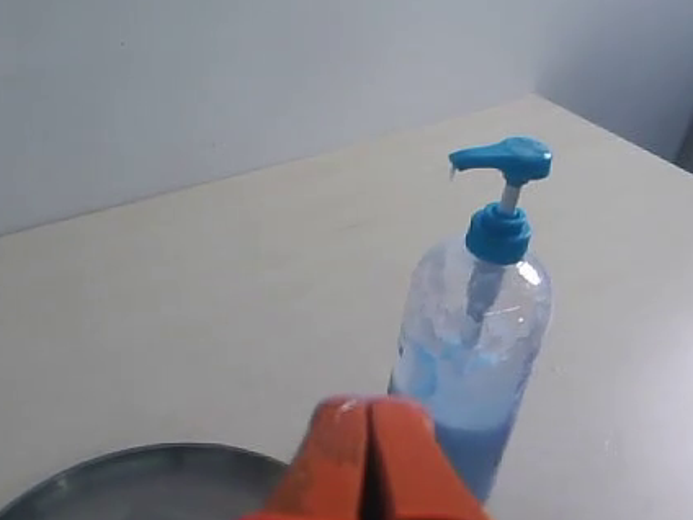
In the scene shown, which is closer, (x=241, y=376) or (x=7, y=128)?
(x=241, y=376)

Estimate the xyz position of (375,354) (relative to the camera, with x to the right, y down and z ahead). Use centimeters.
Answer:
(2.4, 7.8, 66.5)

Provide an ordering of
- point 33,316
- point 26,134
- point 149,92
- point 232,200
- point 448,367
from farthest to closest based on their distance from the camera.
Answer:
point 232,200 → point 149,92 → point 26,134 → point 33,316 → point 448,367

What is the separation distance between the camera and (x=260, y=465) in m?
0.547

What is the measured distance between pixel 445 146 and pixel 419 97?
7.2 centimetres

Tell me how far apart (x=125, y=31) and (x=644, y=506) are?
0.566 metres

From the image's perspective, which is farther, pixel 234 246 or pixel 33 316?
pixel 234 246

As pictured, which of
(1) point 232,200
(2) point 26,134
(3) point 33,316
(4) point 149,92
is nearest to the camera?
(3) point 33,316

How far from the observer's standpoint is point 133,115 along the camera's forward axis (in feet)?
2.482

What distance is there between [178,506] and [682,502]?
0.352 metres

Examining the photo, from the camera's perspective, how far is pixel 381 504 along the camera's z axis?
0.096m

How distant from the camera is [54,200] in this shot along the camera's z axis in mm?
756

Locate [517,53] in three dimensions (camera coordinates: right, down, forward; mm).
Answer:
(233, -282, 1089)

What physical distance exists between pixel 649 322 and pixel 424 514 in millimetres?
715

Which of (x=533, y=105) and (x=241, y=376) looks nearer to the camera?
(x=241, y=376)

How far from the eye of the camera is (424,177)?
92.0cm

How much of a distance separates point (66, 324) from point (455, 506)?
61.5 centimetres

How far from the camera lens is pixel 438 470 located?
9.5 cm

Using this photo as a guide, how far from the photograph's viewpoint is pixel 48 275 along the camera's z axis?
0.701 metres

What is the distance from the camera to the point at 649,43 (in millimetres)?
1302

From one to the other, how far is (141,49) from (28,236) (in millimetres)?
198

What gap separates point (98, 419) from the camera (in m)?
0.578

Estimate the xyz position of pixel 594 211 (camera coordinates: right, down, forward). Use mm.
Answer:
(279, -54, 900)
